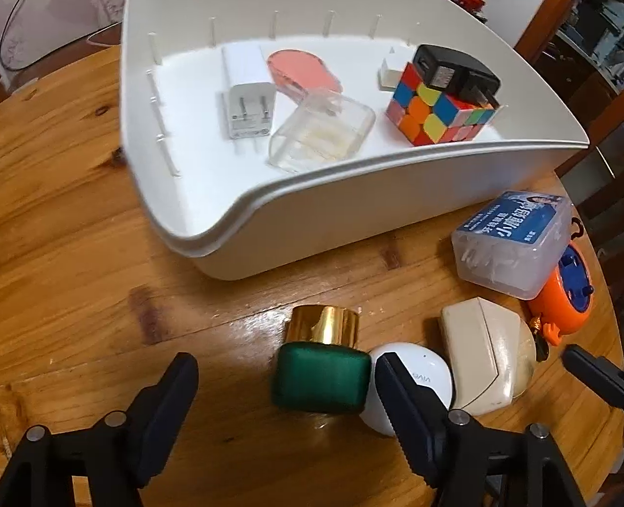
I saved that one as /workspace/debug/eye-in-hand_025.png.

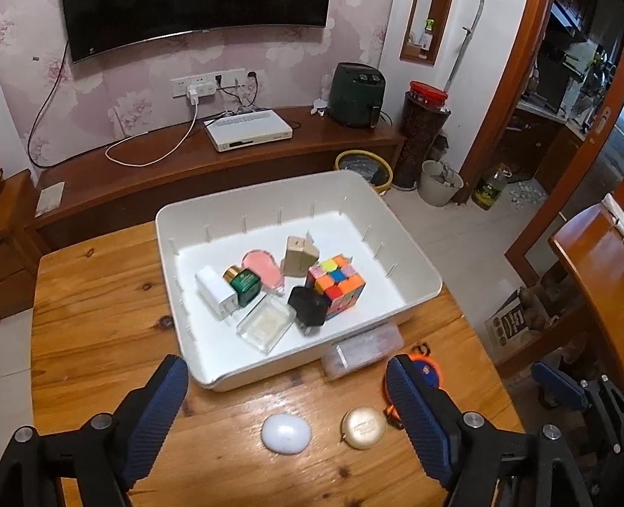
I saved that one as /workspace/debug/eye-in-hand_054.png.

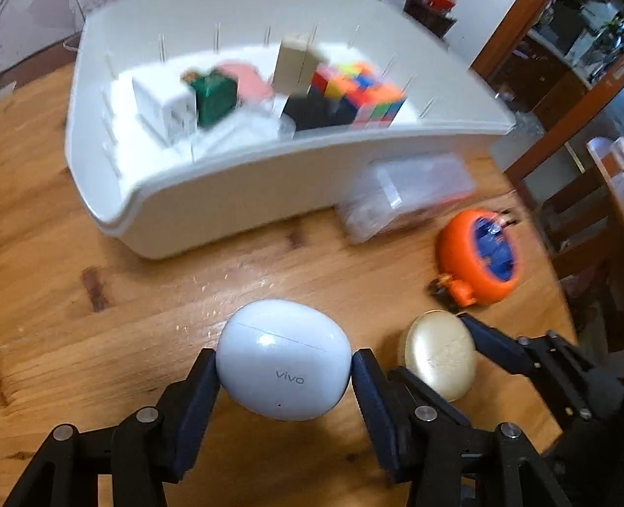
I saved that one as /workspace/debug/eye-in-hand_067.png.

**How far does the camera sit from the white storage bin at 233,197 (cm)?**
13.8 cm

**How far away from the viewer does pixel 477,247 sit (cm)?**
19.7 cm

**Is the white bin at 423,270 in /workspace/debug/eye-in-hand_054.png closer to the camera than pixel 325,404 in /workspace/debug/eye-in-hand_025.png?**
nope

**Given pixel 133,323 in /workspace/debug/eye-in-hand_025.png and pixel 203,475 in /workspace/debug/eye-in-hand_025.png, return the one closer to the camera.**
pixel 203,475 in /workspace/debug/eye-in-hand_025.png

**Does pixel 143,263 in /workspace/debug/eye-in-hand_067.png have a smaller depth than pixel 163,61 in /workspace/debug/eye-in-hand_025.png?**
yep

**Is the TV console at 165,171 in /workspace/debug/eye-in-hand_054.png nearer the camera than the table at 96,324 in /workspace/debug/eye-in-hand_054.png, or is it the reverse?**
the table

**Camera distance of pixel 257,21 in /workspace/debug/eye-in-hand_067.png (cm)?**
25.0 cm

